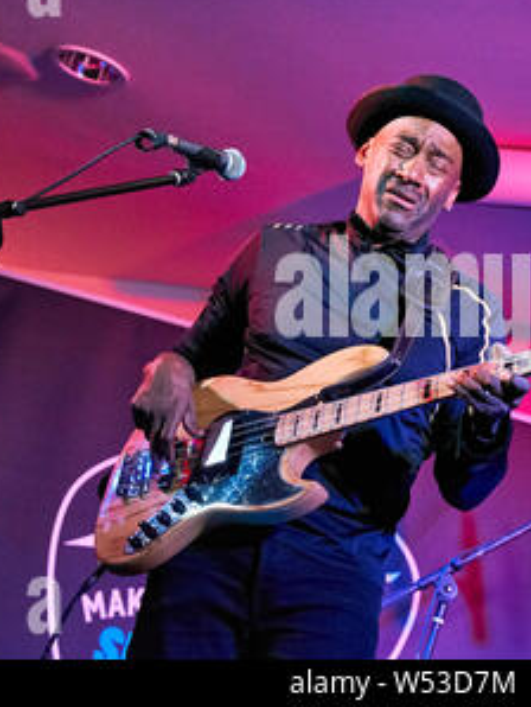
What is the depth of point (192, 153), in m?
2.750
